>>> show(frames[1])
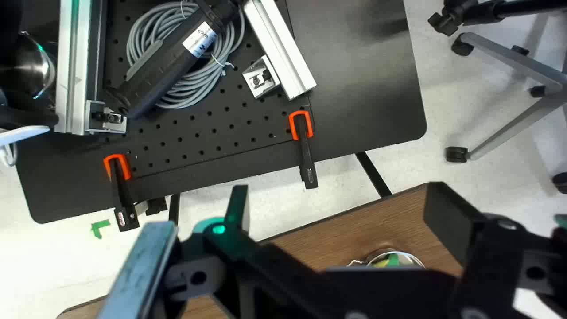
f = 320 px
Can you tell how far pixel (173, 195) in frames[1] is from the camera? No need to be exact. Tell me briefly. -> 1187 millimetres from the camera.
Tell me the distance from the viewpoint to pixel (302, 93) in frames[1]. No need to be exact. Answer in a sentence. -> Its depth is about 463 millimetres.
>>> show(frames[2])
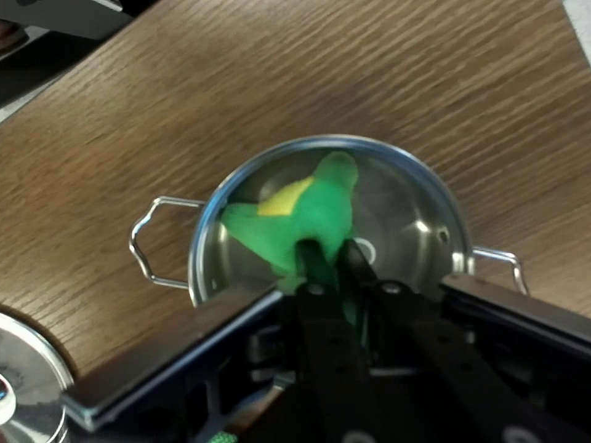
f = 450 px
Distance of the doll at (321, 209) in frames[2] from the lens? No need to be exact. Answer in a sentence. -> I'd estimate 172 millimetres.
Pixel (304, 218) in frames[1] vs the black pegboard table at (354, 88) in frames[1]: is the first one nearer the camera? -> No
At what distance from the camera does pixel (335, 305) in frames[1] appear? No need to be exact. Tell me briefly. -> About 71 millimetres.
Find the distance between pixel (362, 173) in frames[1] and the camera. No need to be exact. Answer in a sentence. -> The camera is 1208 millimetres from pixel (362, 173) in frames[1].
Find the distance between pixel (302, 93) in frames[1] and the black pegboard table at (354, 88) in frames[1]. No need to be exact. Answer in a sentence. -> They're about 74 millimetres apart.
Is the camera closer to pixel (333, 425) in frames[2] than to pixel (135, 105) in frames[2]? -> Yes
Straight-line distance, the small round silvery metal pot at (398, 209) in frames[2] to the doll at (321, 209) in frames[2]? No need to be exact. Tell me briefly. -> Approximately 35 millimetres.
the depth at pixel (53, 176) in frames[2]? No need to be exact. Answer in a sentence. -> The depth is 189 millimetres.
